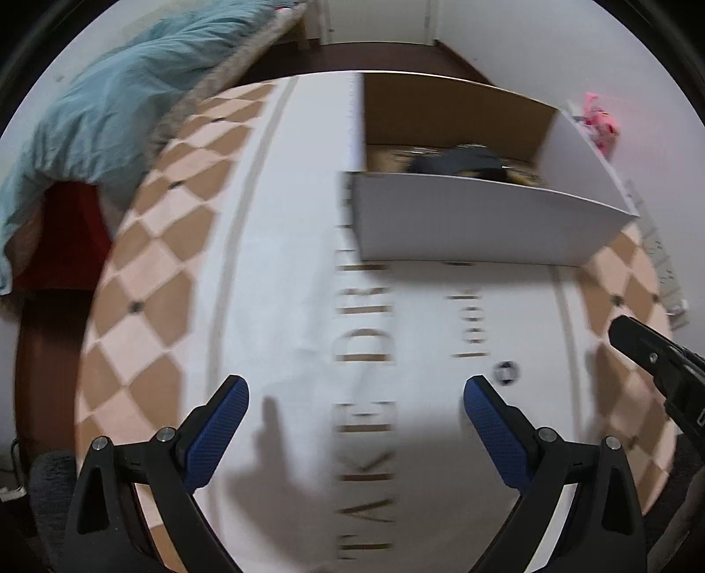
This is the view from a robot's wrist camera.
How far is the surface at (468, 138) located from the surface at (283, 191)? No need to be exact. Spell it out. Sixteen centimetres
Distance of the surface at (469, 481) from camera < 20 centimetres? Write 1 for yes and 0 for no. 1
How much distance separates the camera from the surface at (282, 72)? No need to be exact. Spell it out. One hundred eighteen centimetres
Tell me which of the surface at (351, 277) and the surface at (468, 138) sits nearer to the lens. The surface at (351, 277)
